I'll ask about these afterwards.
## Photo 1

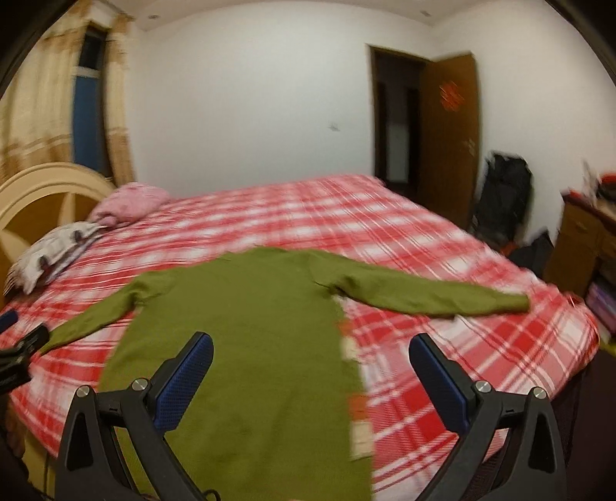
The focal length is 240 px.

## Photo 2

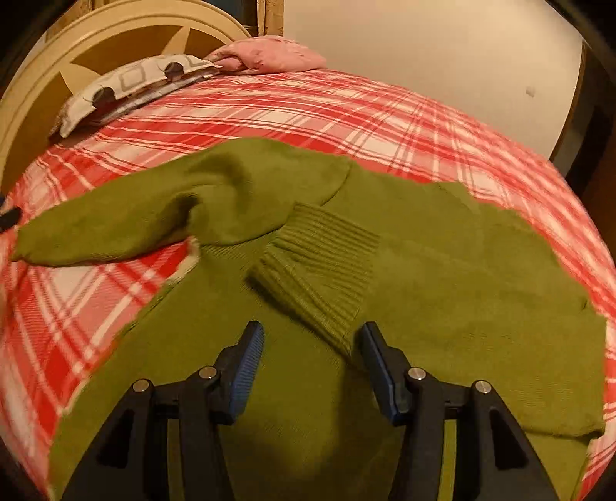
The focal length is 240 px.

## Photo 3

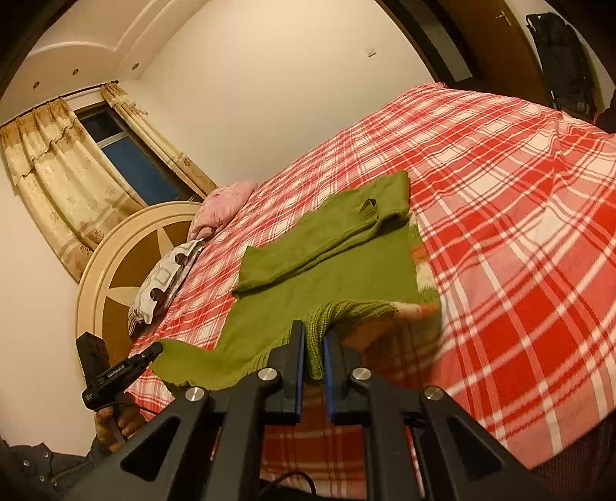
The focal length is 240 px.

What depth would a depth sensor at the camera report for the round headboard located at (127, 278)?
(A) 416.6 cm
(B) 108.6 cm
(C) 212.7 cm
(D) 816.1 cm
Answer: B
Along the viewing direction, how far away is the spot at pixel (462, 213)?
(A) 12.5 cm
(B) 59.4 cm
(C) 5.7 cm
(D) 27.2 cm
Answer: D
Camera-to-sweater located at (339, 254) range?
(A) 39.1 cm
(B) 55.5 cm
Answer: A
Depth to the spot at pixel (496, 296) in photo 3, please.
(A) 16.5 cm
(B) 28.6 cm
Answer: A
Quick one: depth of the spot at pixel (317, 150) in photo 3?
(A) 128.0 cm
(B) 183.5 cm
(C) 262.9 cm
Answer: A
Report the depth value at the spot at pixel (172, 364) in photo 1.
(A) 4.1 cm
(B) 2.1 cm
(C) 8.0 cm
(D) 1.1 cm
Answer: C
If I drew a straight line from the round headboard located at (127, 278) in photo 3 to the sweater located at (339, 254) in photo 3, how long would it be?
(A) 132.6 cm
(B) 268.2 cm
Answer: A
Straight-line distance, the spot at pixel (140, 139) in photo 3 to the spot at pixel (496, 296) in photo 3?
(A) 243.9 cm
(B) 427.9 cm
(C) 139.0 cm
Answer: A
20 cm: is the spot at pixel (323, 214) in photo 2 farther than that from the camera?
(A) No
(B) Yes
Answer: A
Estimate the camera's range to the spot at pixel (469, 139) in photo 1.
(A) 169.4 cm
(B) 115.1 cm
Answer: A
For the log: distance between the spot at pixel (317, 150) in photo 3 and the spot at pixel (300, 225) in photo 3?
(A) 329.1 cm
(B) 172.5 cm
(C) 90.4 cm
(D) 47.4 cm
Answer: C
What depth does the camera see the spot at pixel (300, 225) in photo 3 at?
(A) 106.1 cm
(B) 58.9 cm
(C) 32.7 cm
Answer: B
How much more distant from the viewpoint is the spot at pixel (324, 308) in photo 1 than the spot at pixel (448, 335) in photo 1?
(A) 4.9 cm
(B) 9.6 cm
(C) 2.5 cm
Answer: B
